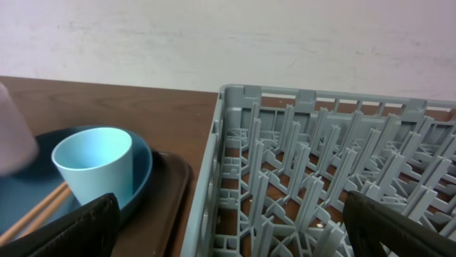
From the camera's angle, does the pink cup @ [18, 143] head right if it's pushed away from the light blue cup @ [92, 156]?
no
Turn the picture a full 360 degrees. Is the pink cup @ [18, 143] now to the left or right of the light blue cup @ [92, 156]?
left
